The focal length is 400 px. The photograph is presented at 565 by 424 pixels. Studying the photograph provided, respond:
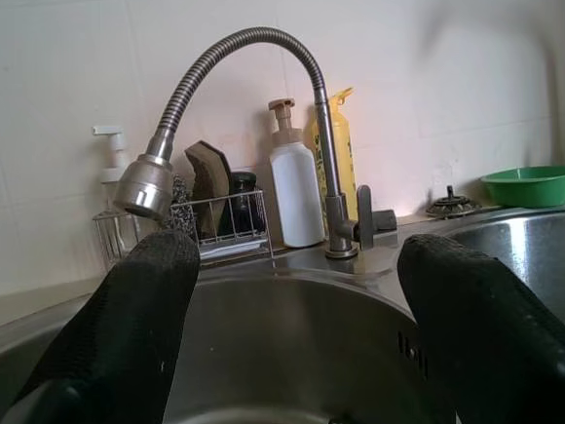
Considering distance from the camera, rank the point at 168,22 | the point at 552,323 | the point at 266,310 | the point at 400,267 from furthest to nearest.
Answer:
the point at 168,22, the point at 266,310, the point at 400,267, the point at 552,323

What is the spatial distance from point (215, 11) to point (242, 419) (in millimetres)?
499

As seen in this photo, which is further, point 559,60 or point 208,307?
point 559,60

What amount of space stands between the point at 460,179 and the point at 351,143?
188mm

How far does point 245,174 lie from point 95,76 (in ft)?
0.739

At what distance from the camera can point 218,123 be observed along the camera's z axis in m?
0.524

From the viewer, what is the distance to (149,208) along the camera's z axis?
278 millimetres

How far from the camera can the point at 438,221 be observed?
0.548 meters

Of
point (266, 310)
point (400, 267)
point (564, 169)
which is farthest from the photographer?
point (564, 169)

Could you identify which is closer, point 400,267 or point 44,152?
point 400,267

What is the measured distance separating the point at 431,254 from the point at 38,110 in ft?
1.744

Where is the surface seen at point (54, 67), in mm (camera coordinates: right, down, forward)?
(-282, -178, 477)

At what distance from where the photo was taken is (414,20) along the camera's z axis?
0.567 meters

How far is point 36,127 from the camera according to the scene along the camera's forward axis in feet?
1.574

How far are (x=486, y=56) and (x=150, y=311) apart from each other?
676mm

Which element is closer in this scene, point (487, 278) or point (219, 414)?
point (487, 278)

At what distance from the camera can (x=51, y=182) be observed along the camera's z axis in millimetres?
490

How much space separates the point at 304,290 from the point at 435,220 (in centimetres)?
24.1

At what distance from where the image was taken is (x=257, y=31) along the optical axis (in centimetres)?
37.7

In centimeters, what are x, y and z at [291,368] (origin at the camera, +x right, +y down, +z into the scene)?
(1.0, 16.9, 43.0)

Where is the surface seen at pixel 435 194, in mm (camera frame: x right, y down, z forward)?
(233, -27, 606)

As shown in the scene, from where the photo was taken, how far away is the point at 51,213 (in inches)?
19.48

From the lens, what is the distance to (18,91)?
47.2 cm
